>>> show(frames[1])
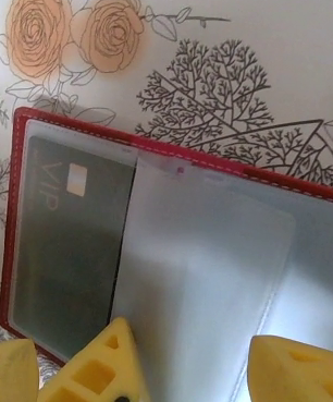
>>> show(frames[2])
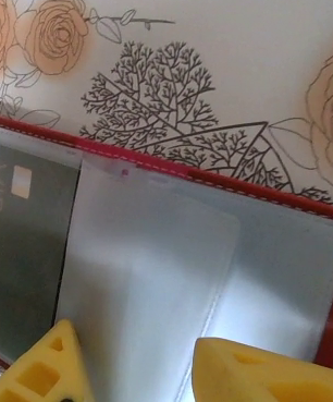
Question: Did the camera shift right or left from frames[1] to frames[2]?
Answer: right

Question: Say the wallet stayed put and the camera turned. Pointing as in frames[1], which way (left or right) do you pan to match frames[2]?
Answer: right

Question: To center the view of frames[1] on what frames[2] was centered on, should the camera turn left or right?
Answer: right

